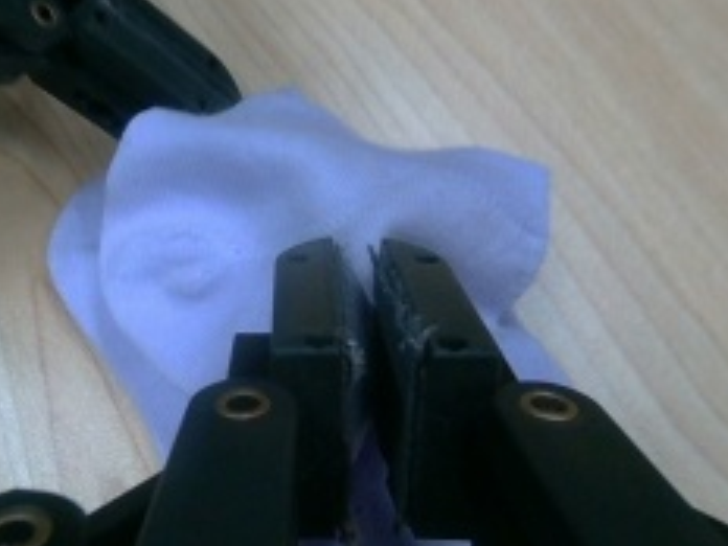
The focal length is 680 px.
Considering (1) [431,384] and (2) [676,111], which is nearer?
(1) [431,384]

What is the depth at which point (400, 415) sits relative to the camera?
0.082 metres

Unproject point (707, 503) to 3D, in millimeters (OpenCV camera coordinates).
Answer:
(66, 45, 141)

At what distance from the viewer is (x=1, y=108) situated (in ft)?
0.542

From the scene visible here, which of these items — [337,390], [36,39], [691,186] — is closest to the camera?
[337,390]

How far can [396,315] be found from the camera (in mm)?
88

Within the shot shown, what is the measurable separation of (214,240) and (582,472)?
0.072m

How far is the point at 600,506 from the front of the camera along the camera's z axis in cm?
5.9

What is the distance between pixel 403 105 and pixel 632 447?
0.125 metres

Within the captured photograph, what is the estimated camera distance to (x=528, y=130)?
17.5 cm

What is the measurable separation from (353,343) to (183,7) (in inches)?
5.40

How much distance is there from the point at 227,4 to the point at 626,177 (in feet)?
0.372

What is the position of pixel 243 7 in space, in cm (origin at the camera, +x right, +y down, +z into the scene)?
(-3.4, -7.3, 18.5)

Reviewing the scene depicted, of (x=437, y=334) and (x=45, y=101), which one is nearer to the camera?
(x=437, y=334)

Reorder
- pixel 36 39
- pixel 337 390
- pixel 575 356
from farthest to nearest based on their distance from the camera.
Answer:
pixel 575 356 → pixel 36 39 → pixel 337 390

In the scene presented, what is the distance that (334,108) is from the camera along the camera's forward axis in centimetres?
17.3

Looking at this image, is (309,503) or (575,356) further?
(575,356)

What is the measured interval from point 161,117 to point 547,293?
92mm

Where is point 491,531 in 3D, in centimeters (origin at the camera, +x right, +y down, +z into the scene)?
(1.3, 2.7, 7.4)

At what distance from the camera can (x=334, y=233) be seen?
0.343ft

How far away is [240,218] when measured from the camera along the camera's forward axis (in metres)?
0.113

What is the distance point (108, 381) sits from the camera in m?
0.139

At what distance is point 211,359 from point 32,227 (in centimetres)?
7.1
